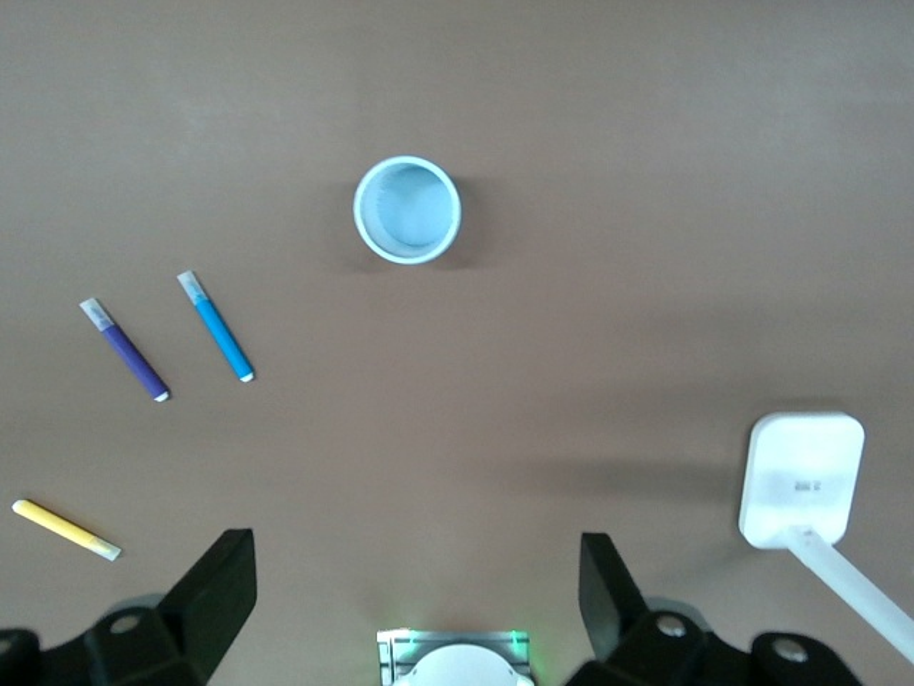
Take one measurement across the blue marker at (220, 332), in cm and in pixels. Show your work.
True span ≈ 13.4 cm
Edges: (184, 273), (249, 380)
Apparent span = sqrt((249 - 184)^2 + (380 - 273)^2) = 125 px
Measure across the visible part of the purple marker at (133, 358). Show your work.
True span ≈ 13.5 cm
Edges: (86, 300), (166, 399)
Apparent span = sqrt((166 - 86)^2 + (399 - 300)^2) = 127 px
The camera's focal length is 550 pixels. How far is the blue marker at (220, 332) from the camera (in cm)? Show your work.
Depth = focal length * true span / apparent span = 550 * 13.4 / 125 = 59.0 cm
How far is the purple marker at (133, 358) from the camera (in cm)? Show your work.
Depth = focal length * true span / apparent span = 550 * 13.5 / 127 = 58.5 cm
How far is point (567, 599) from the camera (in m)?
0.70
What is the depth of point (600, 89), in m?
0.53
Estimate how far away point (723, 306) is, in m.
0.59
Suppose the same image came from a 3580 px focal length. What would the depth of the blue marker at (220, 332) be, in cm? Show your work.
Depth = focal length * true span / apparent span = 3580 * 13.4 / 125 = 383.8 cm
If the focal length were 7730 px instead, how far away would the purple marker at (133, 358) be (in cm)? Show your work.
Depth = focal length * true span / apparent span = 7730 * 13.5 / 127 = 821.7 cm
